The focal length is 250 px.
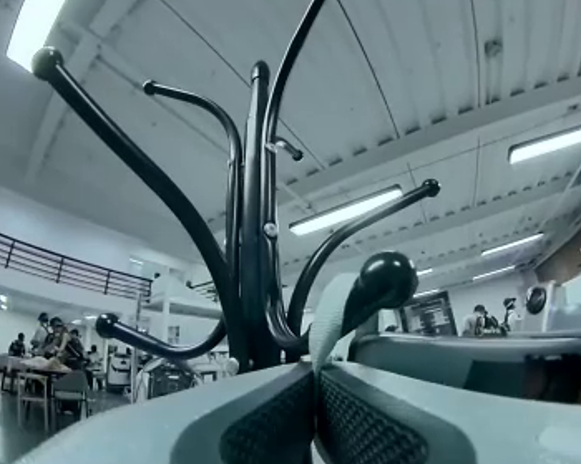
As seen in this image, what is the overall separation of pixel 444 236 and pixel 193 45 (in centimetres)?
382.8

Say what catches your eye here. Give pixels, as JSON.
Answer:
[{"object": "strap", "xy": [339, 319]}]

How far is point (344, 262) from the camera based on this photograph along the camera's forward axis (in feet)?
12.908

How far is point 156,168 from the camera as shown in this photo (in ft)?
0.511

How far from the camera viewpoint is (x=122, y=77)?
131.6cm

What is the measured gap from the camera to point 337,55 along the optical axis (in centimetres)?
132.8

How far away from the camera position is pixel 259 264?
0.187 meters

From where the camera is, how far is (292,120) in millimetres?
1776

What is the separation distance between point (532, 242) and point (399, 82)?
4.127 meters

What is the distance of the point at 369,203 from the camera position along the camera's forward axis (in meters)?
2.132

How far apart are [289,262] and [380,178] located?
211.0 centimetres

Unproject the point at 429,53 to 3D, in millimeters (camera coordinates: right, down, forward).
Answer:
(852, -1151, 1263)

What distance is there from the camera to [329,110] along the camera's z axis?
170.3cm

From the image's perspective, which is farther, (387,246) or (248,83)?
(387,246)

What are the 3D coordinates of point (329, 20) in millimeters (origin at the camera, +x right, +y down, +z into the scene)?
(189, -1167, 1137)

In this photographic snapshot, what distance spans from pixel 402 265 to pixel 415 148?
2.122m

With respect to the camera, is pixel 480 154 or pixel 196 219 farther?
pixel 480 154

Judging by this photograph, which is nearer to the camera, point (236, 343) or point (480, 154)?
point (236, 343)
